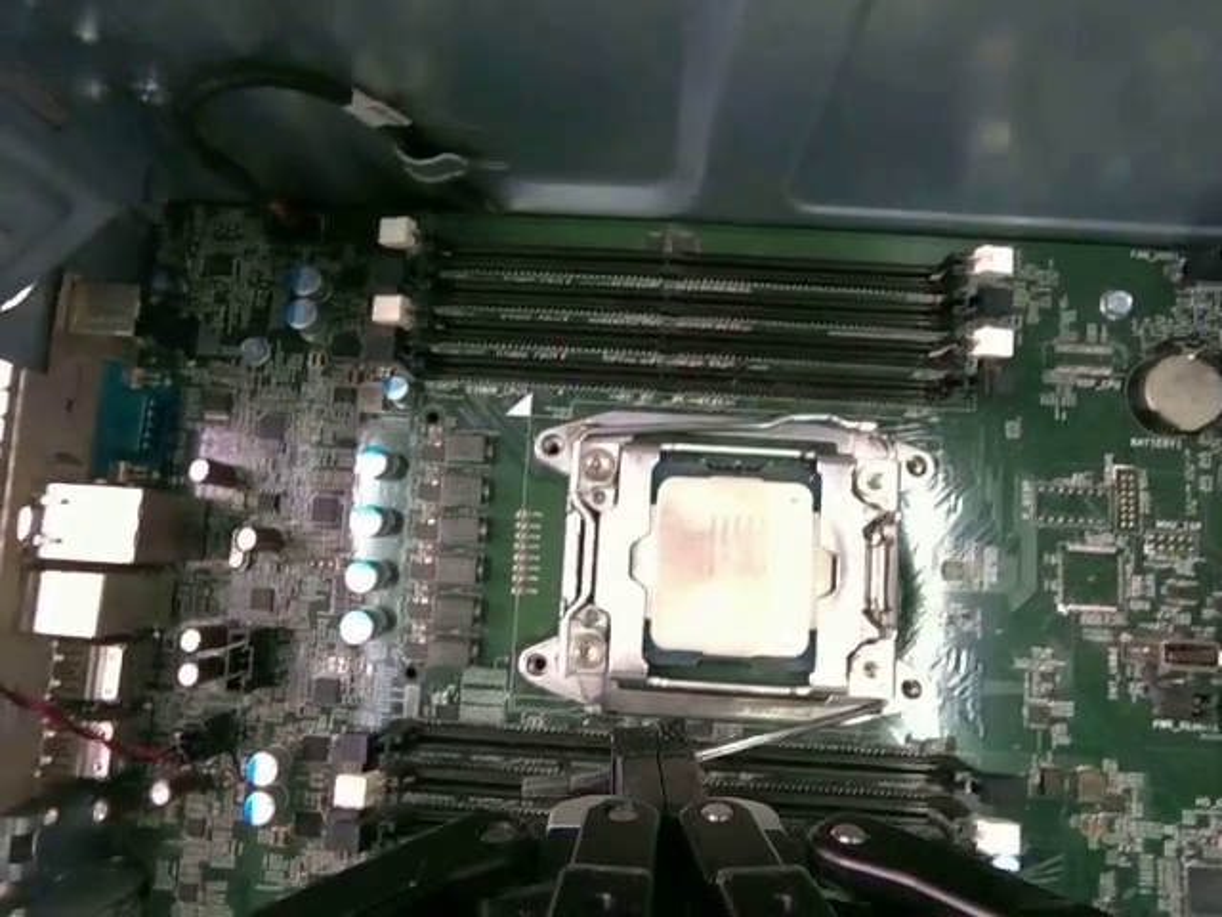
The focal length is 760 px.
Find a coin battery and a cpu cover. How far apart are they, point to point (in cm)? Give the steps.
Coin battery: at (1169, 392), depth ≈ 19.0 cm
Cpu cover: at (615, 554), depth ≈ 18.9 cm
Offset in the image plane ≈ 14.6 cm
Depth offset = 19.0 − 18.9 = 0.1 cm
Total distance = √(offset in the image plane² + depth offset²) = √(14.6² + 0.1²) = 14.6 cm
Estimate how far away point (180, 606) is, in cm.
19.5
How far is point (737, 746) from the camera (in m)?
0.186
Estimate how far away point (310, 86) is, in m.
0.153
